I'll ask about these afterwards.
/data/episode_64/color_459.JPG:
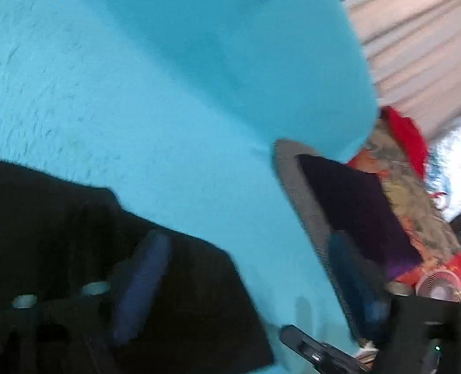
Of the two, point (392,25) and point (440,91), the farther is point (440,91).
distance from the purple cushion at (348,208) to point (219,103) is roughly 0.458 m
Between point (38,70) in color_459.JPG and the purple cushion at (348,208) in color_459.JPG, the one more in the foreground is point (38,70) in color_459.JPG.
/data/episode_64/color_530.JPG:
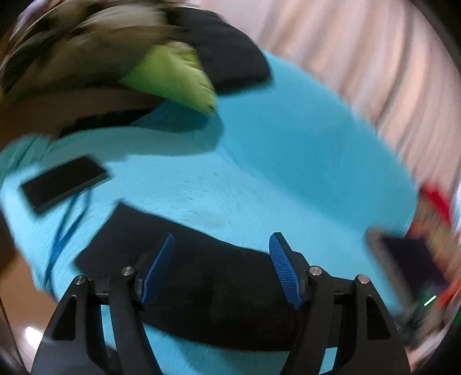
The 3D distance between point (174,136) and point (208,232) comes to 0.402 m.
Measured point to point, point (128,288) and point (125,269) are 0.013 m apart.
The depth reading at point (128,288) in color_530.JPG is 0.060 m.
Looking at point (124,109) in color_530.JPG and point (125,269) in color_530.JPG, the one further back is point (124,109) in color_530.JPG.
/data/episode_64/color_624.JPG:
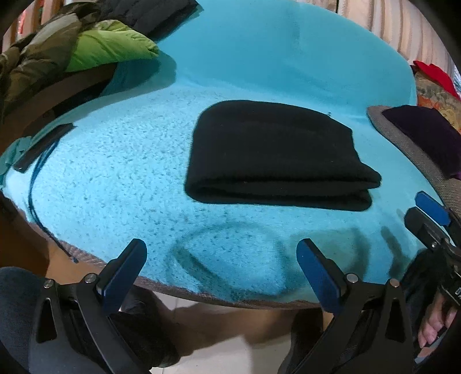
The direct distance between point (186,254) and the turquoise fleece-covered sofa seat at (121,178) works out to 0.120 m.
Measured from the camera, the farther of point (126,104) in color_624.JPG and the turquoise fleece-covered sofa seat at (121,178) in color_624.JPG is point (126,104) in color_624.JPG.
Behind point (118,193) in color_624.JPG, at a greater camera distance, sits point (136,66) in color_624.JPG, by 0.330 m.
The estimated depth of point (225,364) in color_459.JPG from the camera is 0.195 m.
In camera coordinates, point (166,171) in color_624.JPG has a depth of 0.200 m.
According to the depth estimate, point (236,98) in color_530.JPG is 0.573 m from the camera.
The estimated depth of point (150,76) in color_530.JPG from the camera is 0.321 m.
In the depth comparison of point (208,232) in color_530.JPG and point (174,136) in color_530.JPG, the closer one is point (208,232) in color_530.JPG.
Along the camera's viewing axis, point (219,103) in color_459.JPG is 0.633 m out.
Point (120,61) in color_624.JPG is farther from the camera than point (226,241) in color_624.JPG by 0.227 m.
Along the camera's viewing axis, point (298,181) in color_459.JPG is 0.753 m out.
